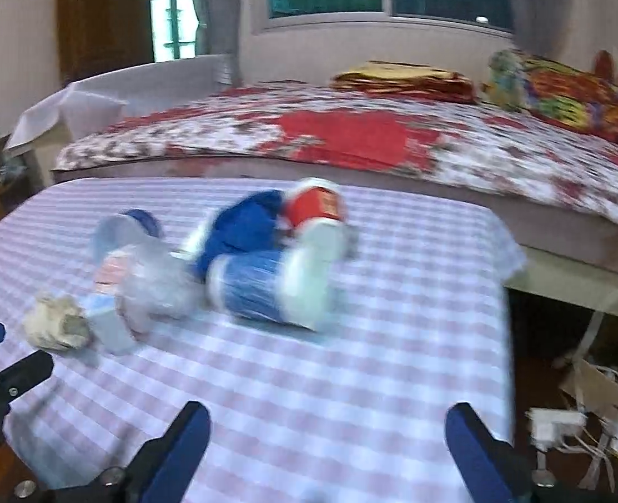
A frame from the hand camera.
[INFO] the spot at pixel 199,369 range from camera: 0.249 metres.
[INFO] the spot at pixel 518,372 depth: 0.686 metres.
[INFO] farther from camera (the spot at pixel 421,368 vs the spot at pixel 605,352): The spot at pixel 605,352.
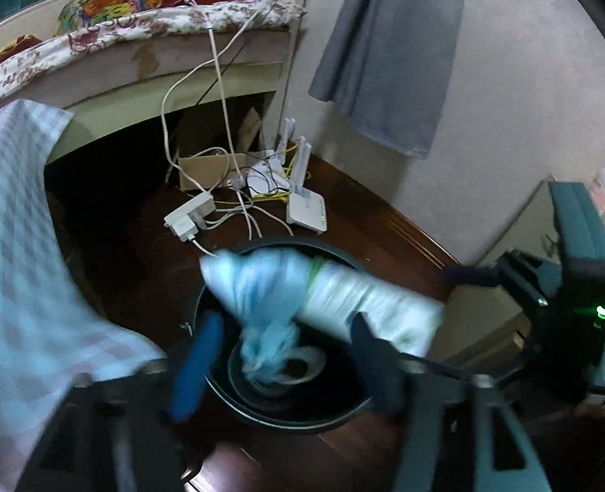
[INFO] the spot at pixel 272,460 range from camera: 0.335 metres.
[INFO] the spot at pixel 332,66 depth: 0.450 metres.
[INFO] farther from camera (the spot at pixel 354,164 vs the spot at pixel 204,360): The spot at pixel 354,164.
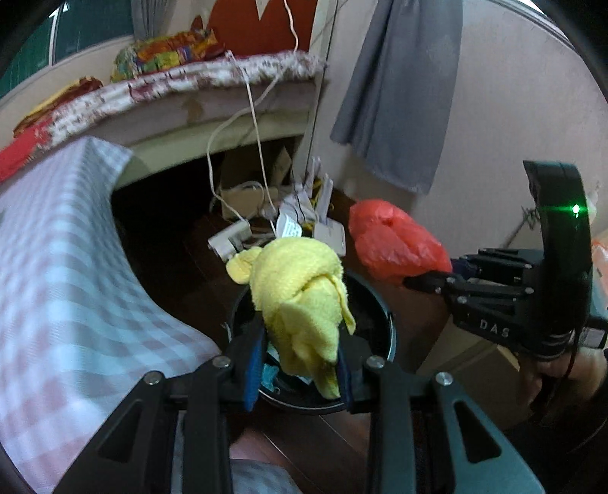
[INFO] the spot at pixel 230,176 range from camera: 0.829 metres.
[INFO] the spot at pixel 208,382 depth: 0.065 metres.
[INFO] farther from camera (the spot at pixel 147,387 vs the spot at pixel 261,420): The spot at pixel 261,420.
